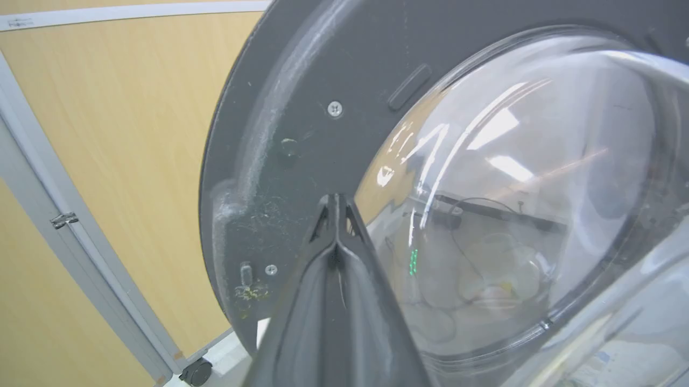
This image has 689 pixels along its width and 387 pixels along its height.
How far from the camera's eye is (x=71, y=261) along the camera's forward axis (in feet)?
1.332

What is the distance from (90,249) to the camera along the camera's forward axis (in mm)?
431

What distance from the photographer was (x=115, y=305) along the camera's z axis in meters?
0.467

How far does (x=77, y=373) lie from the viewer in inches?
17.60

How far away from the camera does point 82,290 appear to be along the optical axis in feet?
1.383

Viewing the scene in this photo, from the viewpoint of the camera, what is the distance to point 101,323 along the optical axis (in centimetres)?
44.8

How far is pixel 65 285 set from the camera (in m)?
0.405

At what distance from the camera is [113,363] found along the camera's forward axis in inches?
18.90
